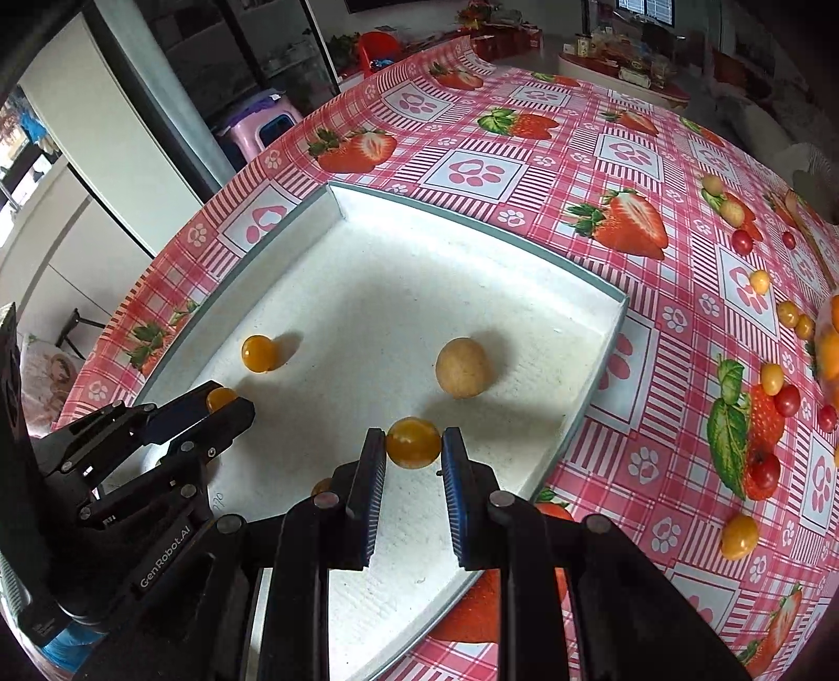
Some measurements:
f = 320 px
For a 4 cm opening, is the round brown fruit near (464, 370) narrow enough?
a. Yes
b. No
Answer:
a
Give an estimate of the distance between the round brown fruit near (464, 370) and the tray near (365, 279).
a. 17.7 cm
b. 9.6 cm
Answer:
b
